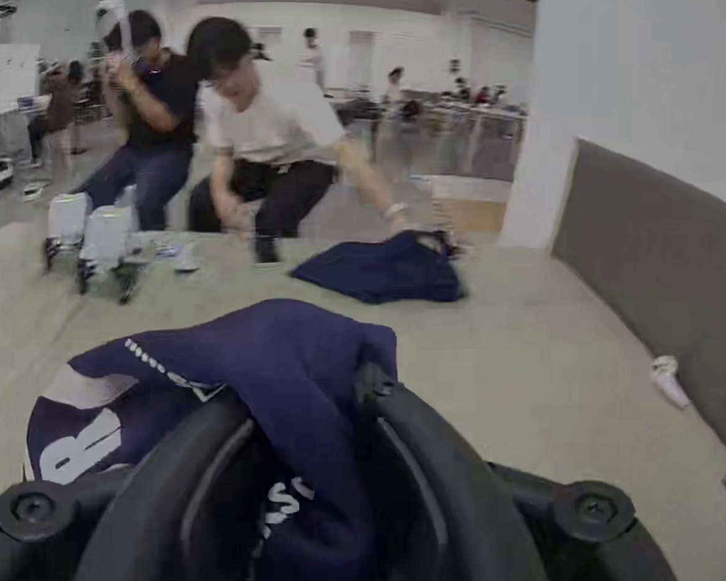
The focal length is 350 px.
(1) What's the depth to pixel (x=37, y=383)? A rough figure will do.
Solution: 0.4 meters
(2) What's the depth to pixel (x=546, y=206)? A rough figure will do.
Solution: 1.2 meters
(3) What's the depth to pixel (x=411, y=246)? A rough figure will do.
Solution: 0.9 meters
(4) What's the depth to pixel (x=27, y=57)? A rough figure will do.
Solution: 2.7 meters
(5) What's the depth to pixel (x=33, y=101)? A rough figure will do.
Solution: 2.6 meters
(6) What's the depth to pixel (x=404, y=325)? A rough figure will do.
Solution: 0.7 meters
